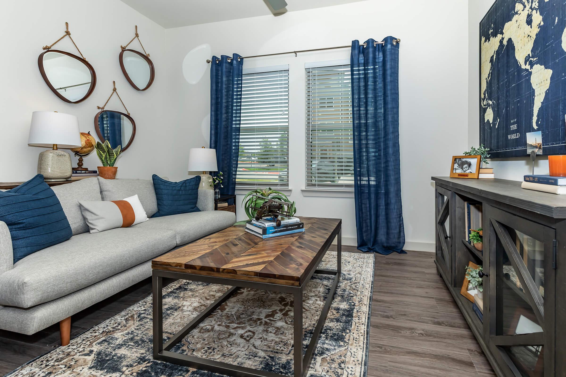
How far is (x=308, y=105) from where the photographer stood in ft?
11.8

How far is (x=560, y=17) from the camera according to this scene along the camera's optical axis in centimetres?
146

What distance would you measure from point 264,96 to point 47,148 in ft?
7.40

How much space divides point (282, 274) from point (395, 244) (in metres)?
2.38

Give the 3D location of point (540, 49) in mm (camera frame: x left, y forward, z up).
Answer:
(-1362, 1630, 737)

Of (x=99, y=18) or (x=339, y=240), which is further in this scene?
(x=99, y=18)

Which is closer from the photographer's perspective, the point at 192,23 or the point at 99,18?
the point at 99,18

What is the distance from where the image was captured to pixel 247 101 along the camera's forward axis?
3.84 metres

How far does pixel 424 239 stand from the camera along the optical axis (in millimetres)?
3344

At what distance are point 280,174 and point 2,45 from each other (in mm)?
2677

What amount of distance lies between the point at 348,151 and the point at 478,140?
4.09 feet

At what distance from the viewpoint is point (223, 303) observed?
6.50 feet

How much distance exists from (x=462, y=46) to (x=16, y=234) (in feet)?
12.9

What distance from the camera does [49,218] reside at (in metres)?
1.83

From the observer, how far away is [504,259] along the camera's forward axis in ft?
4.06

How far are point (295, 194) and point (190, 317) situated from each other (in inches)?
83.8

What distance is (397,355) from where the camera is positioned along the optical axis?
146 centimetres

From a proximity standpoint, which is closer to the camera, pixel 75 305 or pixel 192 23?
pixel 75 305

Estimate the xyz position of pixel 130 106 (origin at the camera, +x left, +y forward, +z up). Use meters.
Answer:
(1.74, 3.52, 0.94)

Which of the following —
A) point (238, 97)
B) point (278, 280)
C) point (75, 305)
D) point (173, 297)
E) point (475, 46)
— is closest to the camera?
point (278, 280)

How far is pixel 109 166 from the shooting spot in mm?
2898

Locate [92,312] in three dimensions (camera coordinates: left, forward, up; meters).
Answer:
(1.17, 1.90, -0.76)

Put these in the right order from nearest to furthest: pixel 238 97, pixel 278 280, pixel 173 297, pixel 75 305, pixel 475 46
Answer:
1. pixel 278 280
2. pixel 75 305
3. pixel 173 297
4. pixel 475 46
5. pixel 238 97
